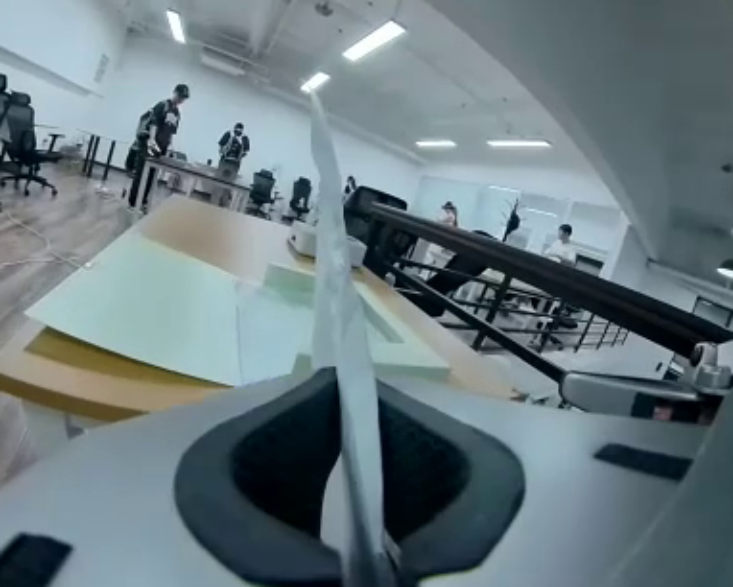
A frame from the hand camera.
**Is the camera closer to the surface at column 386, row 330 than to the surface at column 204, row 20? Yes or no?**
Yes.

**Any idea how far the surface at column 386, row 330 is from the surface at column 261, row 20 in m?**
4.89m.

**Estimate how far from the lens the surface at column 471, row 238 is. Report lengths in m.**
0.86m.

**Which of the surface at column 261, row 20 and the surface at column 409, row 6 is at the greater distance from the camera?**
The surface at column 261, row 20.

